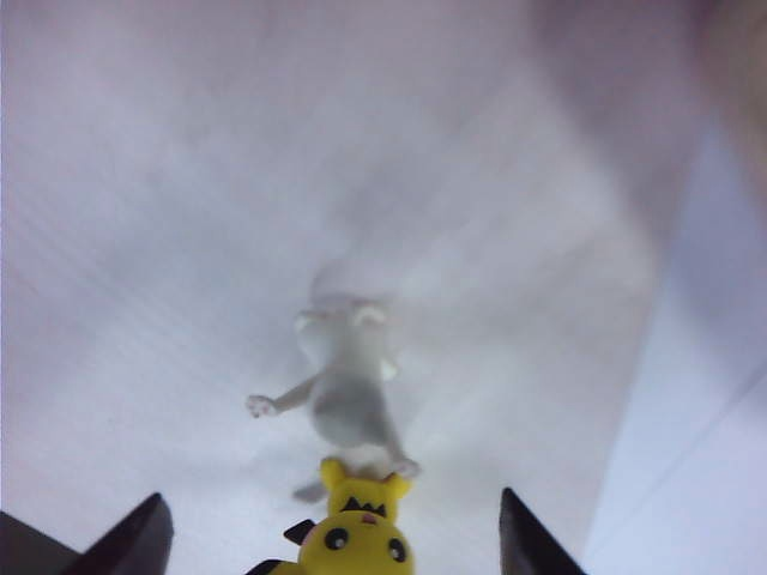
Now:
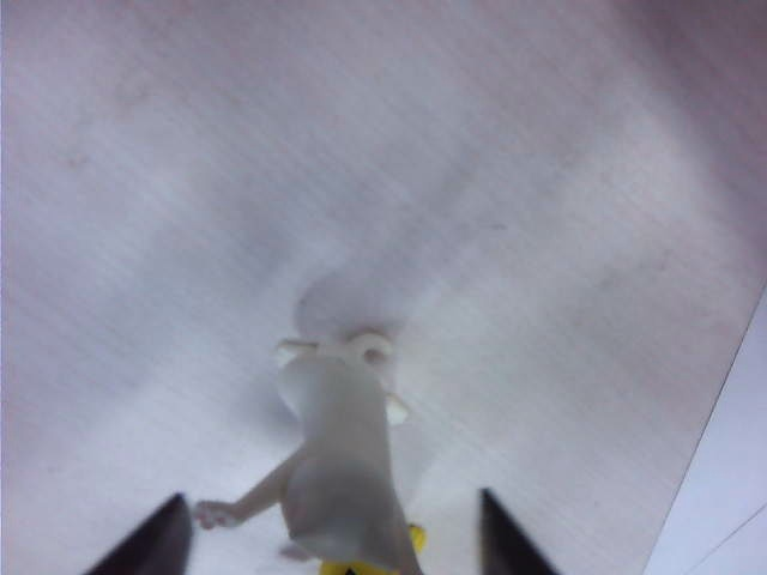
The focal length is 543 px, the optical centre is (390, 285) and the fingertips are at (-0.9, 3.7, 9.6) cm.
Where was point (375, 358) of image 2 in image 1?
[371, 325]
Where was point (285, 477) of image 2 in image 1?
[309, 387]
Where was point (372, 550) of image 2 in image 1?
[370, 426]
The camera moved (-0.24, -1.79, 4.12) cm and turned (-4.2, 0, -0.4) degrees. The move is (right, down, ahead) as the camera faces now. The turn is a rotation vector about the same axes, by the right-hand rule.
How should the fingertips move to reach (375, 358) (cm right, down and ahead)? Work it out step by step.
Match in image 1: (371, 325)
Lens distortion: small
Corrected for the turn = (371, 325) rotated by (4.2, 0, 0.4) degrees = (371, 285)
Shift in y = 285 - 358 = -73 px
Pixels from centre = 285 - 285 = 0 px
Depth = (focal length * move down - pixels from centre * move ahead) / shift = (543 * (-1.79) - 0 * 4.12) / (-73) = (-971.97 - 0) / (-73) = -971.97 / (-73) = 13.3 cm
Right of the camera = (x - centre x) * depth / focal length = (375 - 390) * 13.3 / 543 = -0.4 cm
Down from the camera = (y - centre y) * depth / focal length = (358 - 285) * 13.3 / 543 = 1.8 cm
From the fingertips = (right, down, depth) - fingertips = (-0.4, 1.8, 13.3) - (-0.9, 3.7, 9.6) = (0.5, -1.9, 3.7) cm
Between the fingers? no
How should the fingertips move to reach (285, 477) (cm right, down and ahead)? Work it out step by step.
Match in image 1: (309, 387)
Lens distortion: small
Corrected for the turn = (309, 387) rotated by (4.2, 0, 0.4) degrees = (309, 346)
Shift in y = 346 - 477 = -131 px
Pixels from centre = 346 - 285 = 61 px
Depth = (focal length * move down - pixels from centre * move ahead) / shift = (543 * (-1.79) - 61 * 4.12) / (-131) = (-971.97 - 251.32) / (-131) = -1223.29 / (-131) = 9.3 cm
Right of the camera = (x - centre x) * depth / focal length = (285 - 390) * 9.3 / 543 = -1.8 cm
Down from the camera = (y - centre y) * depth / focal length = (477 - 285) * 9.3 / 543 = 3.3 cm
From the fingertips = (right, down, depth) - fingertips = (-1.8, 3.3, 9.3) - (-0.9, 3.7, 9.6) = (-0.9, -0.4, -0.3) cm
Between the fingers? yes
